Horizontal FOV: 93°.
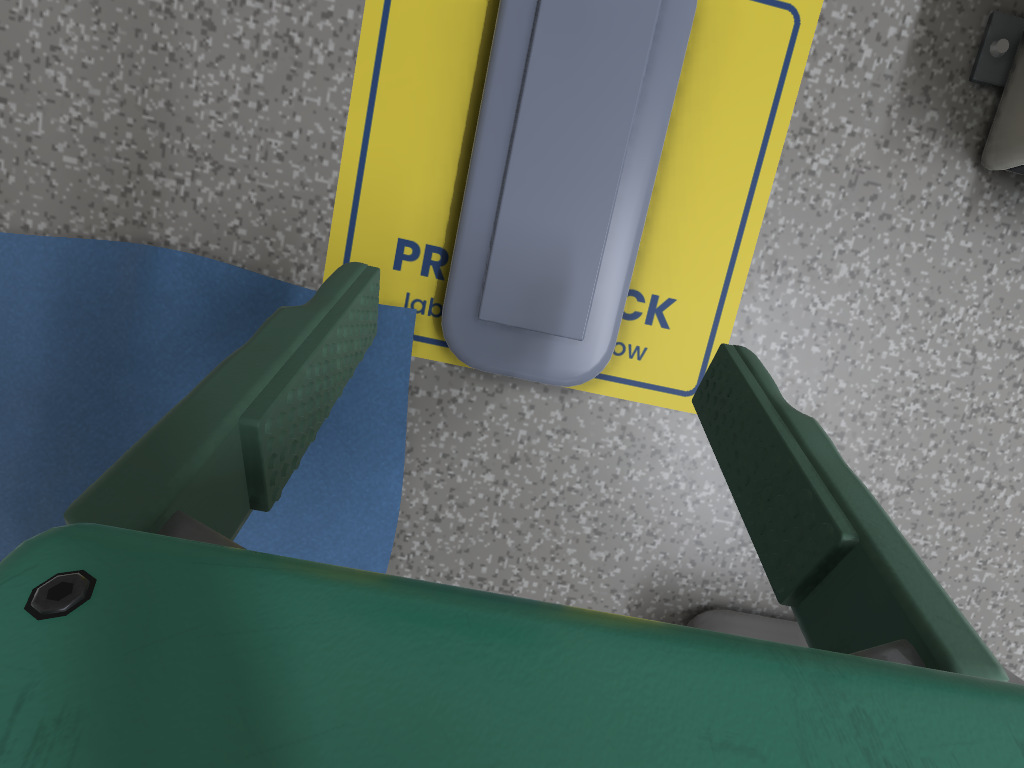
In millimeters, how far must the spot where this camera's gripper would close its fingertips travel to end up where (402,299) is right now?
111

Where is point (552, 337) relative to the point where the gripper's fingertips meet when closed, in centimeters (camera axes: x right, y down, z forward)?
(0.9, -0.8, 8.0)

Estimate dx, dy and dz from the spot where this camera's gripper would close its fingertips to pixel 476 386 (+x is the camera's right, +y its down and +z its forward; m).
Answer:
(-0.028, 0.015, 0.096)

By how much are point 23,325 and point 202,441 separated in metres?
0.244

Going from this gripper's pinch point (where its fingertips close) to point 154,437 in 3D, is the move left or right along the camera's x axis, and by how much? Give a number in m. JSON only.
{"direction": "left", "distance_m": 0.062}

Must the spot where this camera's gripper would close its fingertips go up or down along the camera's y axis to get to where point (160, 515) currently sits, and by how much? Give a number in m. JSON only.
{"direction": "down", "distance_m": 0.031}

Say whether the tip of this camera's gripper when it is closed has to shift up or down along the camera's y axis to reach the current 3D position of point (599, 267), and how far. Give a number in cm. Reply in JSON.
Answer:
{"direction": "up", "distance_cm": 3.8}

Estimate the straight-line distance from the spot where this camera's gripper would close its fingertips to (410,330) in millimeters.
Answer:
107

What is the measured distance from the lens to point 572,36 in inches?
7.98

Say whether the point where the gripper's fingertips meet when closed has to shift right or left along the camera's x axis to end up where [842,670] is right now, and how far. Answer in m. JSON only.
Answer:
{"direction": "right", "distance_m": 0.023}

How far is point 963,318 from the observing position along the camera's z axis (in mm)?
246

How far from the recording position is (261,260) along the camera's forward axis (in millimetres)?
228

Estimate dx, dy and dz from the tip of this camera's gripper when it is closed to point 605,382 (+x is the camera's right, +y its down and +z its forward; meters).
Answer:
(0.037, 0.013, 0.098)

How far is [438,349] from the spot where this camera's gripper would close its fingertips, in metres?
0.103

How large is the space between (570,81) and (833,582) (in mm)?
204

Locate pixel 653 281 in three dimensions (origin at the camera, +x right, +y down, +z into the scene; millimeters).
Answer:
(69, -50, 236)

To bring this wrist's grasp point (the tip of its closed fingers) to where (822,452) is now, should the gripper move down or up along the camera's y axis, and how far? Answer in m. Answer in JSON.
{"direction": "down", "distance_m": 0.029}

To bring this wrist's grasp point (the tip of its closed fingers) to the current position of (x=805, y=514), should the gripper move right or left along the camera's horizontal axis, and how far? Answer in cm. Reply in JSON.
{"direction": "right", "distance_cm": 4.6}

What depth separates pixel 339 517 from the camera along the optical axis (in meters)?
0.248

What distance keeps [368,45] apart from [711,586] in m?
0.315
